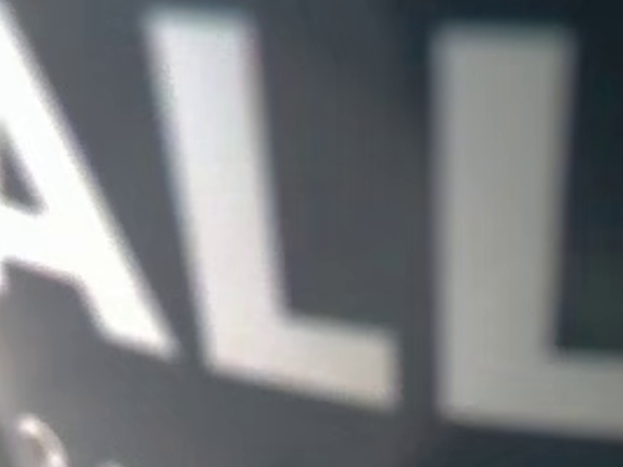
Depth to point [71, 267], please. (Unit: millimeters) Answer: It's about 66 mm away.
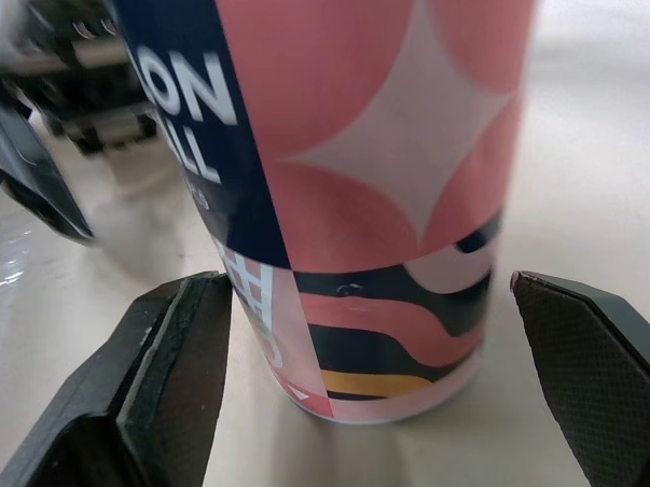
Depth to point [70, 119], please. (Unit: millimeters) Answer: It's about 176 mm away.
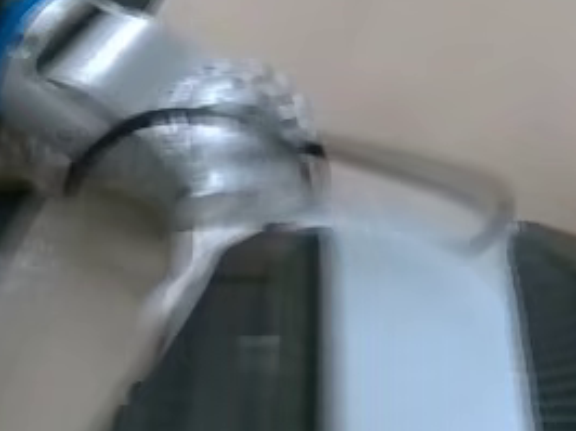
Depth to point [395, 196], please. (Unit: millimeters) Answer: It's about 354 mm away.
